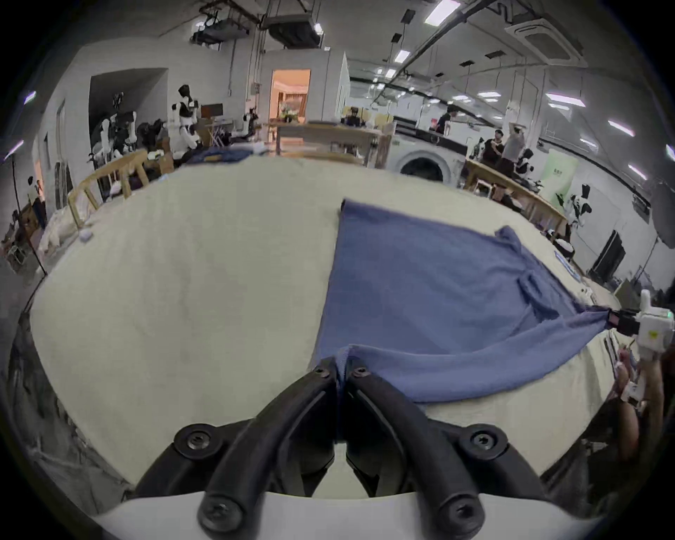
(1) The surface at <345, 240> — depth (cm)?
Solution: 32.7
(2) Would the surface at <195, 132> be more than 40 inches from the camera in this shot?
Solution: Yep
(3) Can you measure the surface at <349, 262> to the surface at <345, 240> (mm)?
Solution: 52
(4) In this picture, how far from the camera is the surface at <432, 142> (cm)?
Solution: 109.3
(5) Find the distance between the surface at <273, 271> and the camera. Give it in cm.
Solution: 25.8
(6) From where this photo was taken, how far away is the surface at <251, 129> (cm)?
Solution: 271.4
